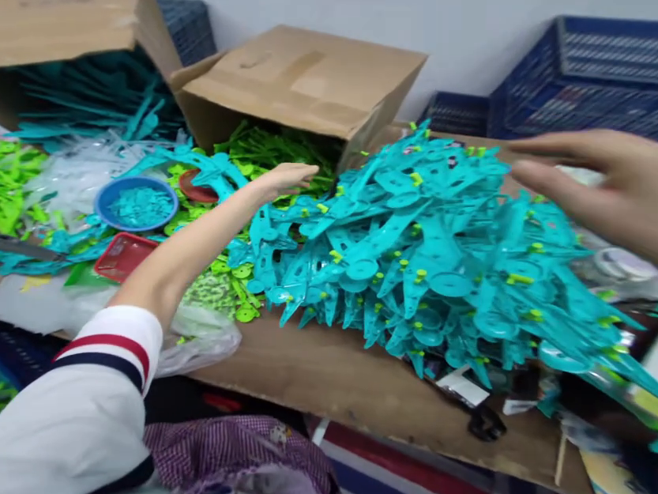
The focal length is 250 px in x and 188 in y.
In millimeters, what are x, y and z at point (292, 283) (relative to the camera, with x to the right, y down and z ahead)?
(-76, 99, 511)

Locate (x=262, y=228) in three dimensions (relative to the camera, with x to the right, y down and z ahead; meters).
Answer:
(-0.168, -0.062, 0.600)

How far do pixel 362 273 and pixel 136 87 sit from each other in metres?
1.05

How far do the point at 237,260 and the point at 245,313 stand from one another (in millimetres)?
177

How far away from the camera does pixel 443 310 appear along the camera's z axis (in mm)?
473

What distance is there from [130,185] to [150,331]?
1.989 ft

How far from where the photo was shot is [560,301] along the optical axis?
0.48 meters

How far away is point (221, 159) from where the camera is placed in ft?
2.03

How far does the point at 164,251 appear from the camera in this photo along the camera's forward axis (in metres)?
0.25

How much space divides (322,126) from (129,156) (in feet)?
2.02

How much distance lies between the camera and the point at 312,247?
1.783 ft

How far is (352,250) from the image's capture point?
1.302 ft

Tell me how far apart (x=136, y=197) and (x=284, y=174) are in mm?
489

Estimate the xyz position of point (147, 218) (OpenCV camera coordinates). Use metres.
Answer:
(-0.482, -0.100, 0.574)

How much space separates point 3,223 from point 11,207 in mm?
68

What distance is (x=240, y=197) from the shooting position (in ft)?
1.03

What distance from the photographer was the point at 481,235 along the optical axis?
19.61 inches

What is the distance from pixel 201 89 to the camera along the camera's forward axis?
47.0 centimetres
